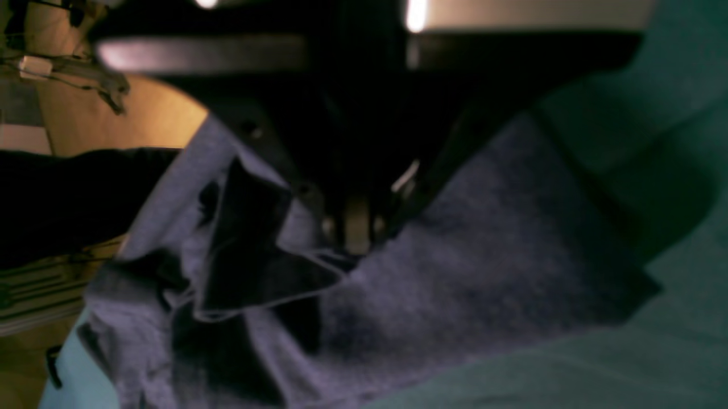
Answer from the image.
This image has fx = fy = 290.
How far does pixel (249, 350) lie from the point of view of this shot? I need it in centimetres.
16.3 centimetres

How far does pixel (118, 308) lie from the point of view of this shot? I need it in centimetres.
24.0 centimetres

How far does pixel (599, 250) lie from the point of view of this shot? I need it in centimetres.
9.4 centimetres

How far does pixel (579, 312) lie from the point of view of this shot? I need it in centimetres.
9.2 centimetres

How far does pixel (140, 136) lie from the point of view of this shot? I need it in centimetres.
169.8 centimetres

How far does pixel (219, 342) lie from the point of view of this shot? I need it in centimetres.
17.0 centimetres

